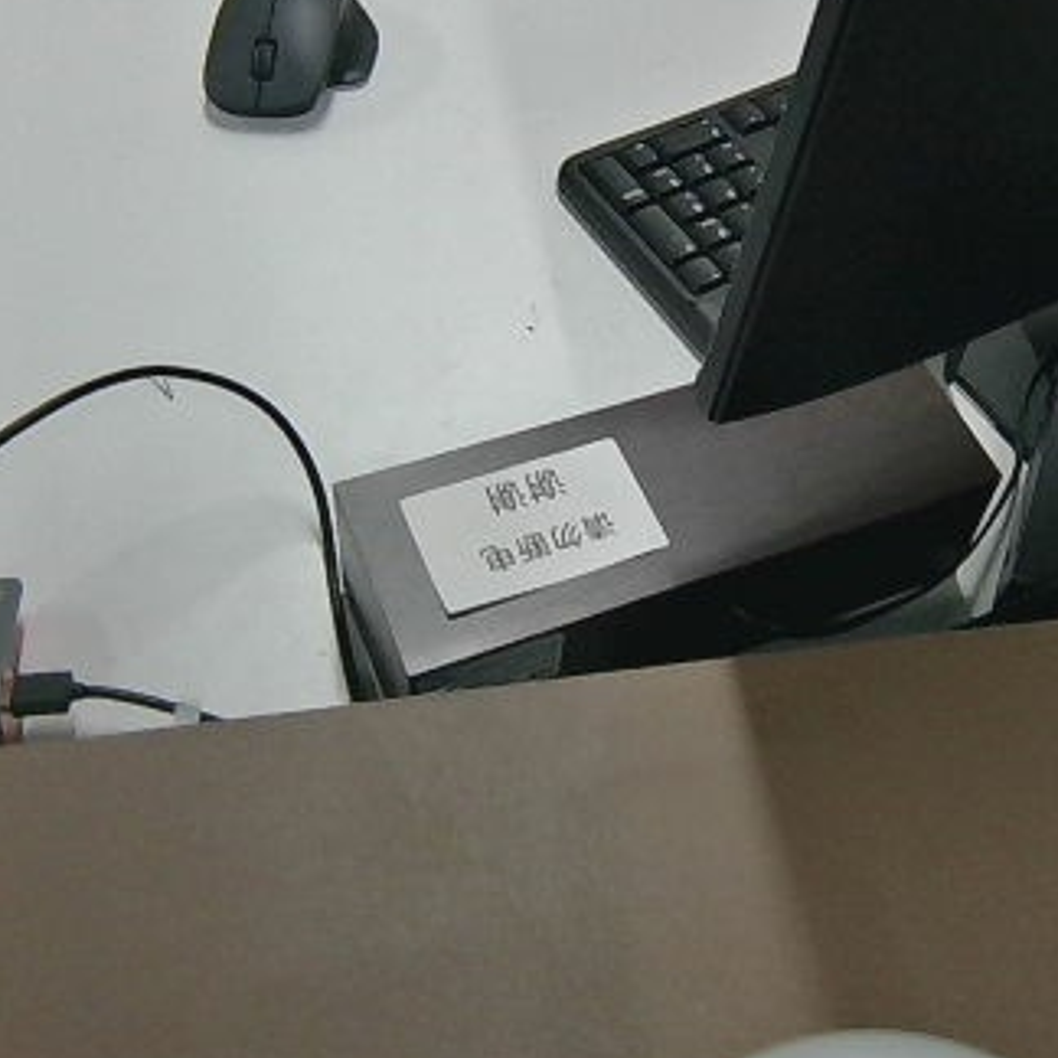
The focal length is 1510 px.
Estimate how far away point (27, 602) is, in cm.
54.5
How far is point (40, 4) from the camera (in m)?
0.74
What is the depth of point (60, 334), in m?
0.62
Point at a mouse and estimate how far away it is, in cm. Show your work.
Location: (295, 37)
Edge pixels: (210, 35), (377, 35)
Apparent span = 377 - 210 = 167 px
Real span ≈ 7.8 cm
Depth = focal length * real span / apparent span = 1510 * 7.8 / 167 = 70.5 cm
